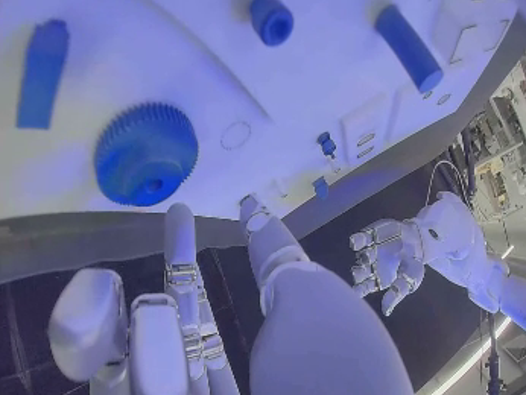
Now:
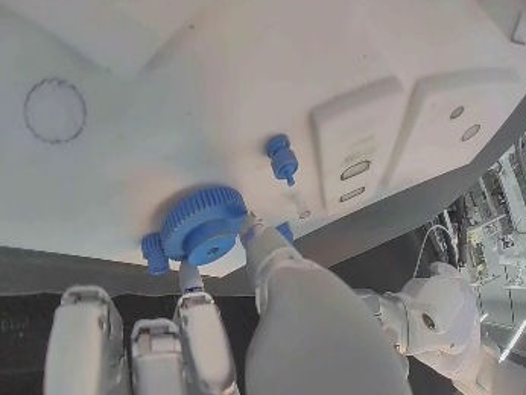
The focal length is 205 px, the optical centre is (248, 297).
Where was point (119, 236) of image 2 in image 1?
[230, 198]
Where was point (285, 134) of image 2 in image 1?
[327, 132]
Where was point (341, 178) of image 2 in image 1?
[357, 145]
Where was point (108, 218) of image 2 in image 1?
[231, 186]
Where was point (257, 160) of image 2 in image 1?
[313, 145]
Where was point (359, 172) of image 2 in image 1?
[368, 140]
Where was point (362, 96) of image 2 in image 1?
[366, 107]
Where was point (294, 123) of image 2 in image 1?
[332, 125]
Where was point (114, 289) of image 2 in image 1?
[203, 243]
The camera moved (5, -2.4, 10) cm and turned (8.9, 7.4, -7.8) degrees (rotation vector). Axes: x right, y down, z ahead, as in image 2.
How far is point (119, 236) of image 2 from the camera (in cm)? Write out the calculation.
In image 1: (230, 198)
Lens distortion: too large to triangulate
Estimated depth ≈ 12.1 cm
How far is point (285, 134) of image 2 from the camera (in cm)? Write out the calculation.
In image 1: (327, 132)
Lens distortion: too large to triangulate
Estimated depth ≈ 9.3 cm
